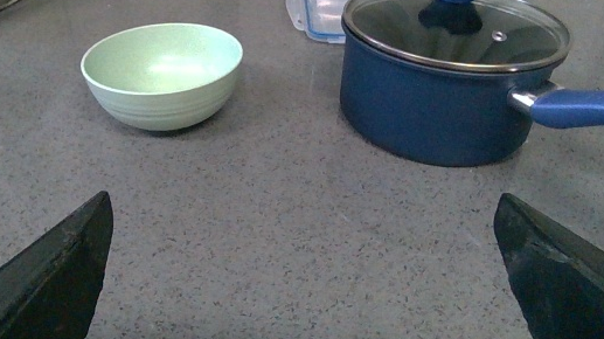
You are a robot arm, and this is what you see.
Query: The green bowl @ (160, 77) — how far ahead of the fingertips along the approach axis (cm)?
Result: about 32 centimetres
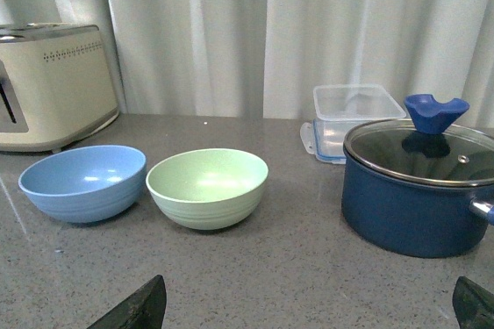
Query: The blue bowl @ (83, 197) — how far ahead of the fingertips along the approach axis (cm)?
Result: about 23 centimetres
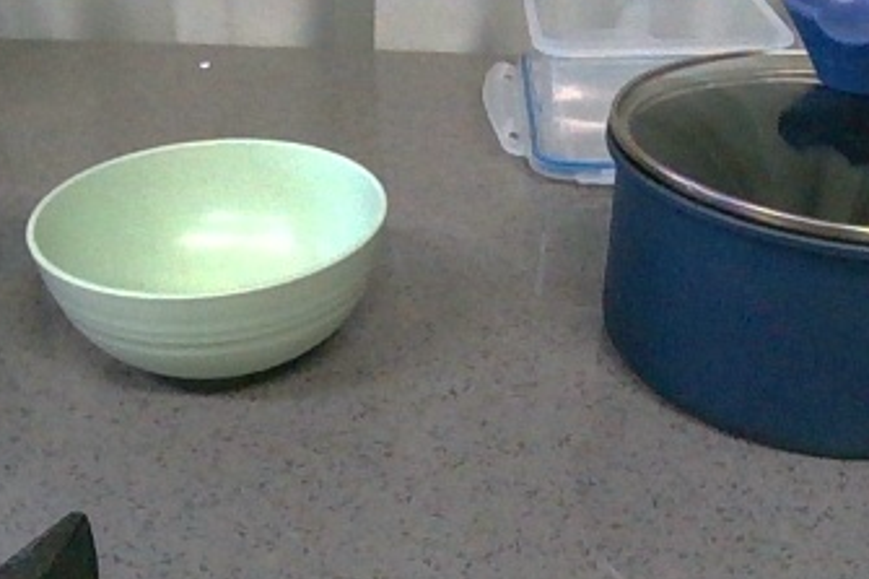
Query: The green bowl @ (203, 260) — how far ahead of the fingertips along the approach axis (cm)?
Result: about 32 centimetres
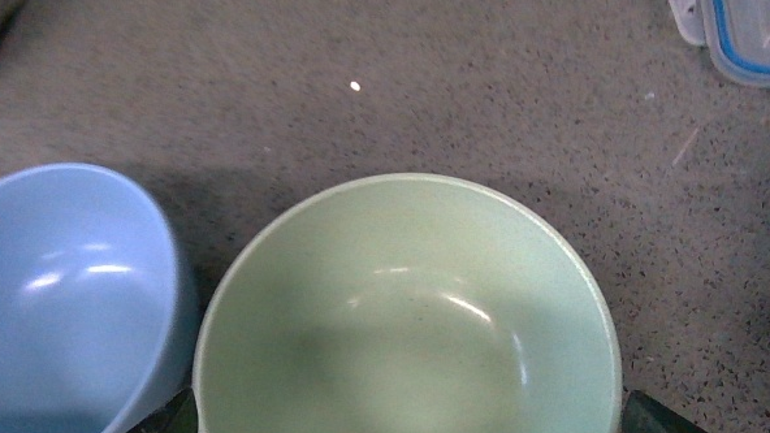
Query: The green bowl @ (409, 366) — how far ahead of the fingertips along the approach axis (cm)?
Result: about 9 centimetres
